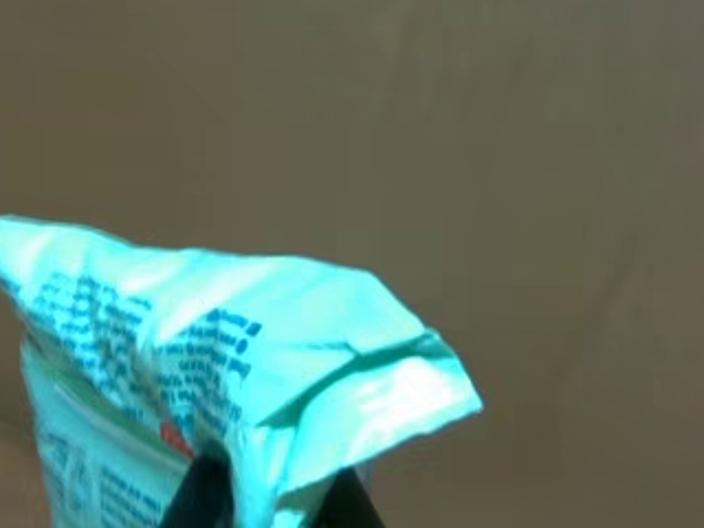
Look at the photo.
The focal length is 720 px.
Input: delta depth the surface at column 302, row 1 vs the surface at column 82, row 302 in centimetres? Roughly is fine. Digits only.
Output: 22
Input: delta depth the surface at column 471, row 245 vs the surface at column 328, row 372 in centimetres? Roughly is fine. Digits only.
Output: 29
Input: delta depth the surface at column 599, row 51 vs the surface at column 326, row 346 in centimetres? Roughly is fine. Digits only.
Output: 21
Input: How far does the surface at column 678, row 471 lie from the point of view of this shot in centimetres? Roughly is fine. Digits only.
Output: 44
Input: Measure how far the surface at column 302, row 1 and the surface at column 82, row 302 are from each other. In centimetres, please. Roughly is fine. Digits only.
Output: 25
